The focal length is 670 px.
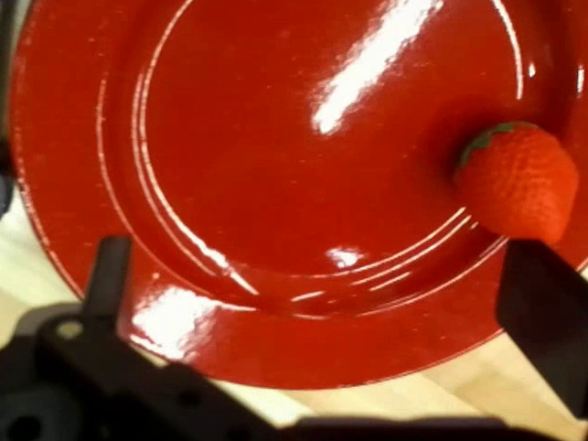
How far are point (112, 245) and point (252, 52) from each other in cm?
14.0

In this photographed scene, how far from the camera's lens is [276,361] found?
0.32m

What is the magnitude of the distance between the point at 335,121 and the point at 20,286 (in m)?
0.16

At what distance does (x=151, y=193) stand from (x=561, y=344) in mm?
184

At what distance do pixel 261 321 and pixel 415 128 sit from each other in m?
0.11

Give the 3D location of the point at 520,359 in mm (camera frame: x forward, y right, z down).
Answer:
(372, 115, 71)

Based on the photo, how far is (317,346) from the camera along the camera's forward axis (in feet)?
1.06

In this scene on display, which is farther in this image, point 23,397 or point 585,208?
point 585,208

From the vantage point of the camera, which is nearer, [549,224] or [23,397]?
[23,397]

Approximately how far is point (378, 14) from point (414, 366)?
16.5 centimetres

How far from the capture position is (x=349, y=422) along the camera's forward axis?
0.10 metres

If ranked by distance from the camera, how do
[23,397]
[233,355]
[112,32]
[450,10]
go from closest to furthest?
[23,397] < [112,32] < [450,10] < [233,355]

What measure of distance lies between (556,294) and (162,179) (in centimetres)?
17.8

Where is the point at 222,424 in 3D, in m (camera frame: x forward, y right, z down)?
(0.085, -0.009, 0.026)

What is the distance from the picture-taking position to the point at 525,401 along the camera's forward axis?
0.39 metres

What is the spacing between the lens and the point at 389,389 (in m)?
0.37

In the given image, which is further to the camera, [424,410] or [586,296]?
[424,410]

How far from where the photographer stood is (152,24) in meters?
0.24

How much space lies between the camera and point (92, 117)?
9.91 inches

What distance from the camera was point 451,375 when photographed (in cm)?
37.2

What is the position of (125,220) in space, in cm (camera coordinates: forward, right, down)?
(27.8, -7.1, 0.0)

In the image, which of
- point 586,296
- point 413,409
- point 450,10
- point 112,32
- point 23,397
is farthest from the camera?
point 413,409

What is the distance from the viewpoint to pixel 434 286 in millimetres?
320
